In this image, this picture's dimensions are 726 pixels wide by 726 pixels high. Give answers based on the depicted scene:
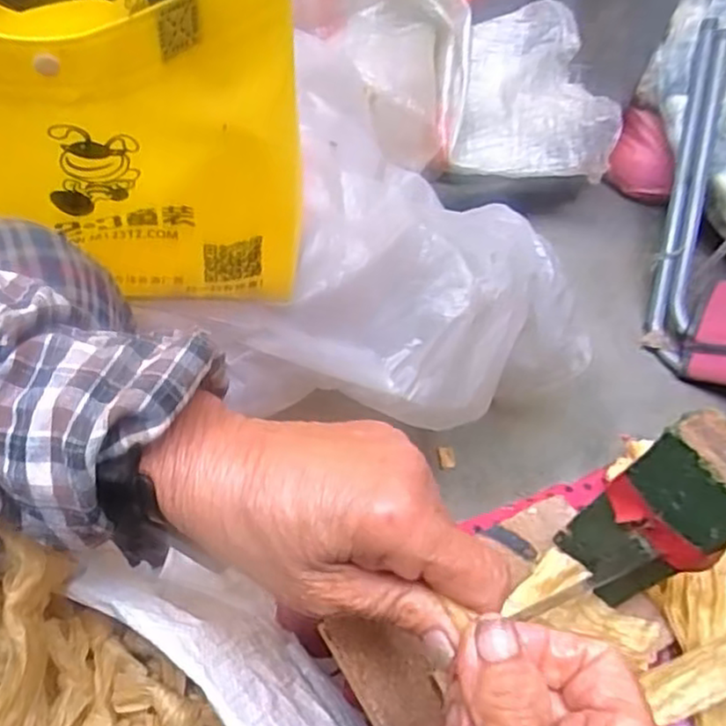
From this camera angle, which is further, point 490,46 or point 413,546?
point 490,46

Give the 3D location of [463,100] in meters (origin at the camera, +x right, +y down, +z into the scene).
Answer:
(0.118, -0.342, 0.951)

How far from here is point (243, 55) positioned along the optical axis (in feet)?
1.101

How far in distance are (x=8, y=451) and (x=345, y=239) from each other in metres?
0.359

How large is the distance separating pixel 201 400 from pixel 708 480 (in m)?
0.178

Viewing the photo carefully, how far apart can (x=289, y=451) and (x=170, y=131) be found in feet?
0.615

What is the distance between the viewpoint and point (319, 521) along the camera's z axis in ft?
0.761

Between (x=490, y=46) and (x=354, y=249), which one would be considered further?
(x=490, y=46)

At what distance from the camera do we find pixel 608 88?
99.4 cm

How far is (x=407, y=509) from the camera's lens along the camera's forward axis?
232 mm

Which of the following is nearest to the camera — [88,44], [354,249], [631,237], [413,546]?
[413,546]

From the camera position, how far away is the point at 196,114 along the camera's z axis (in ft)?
1.116

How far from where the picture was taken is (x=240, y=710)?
0.304 metres

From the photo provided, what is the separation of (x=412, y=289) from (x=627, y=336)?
0.476m

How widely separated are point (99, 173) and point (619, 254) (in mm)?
775

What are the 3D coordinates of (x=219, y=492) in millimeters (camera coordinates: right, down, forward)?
(-52, 45, 238)

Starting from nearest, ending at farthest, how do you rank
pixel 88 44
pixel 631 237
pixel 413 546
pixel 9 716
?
pixel 413 546 < pixel 88 44 < pixel 9 716 < pixel 631 237

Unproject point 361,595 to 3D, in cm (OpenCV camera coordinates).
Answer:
(-0.3, 7.9, 24.4)

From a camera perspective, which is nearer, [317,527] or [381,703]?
[317,527]

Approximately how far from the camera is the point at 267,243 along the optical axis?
0.457 meters

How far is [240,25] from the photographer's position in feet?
1.064

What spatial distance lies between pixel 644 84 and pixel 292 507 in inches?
36.49

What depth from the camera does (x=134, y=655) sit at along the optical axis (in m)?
0.388
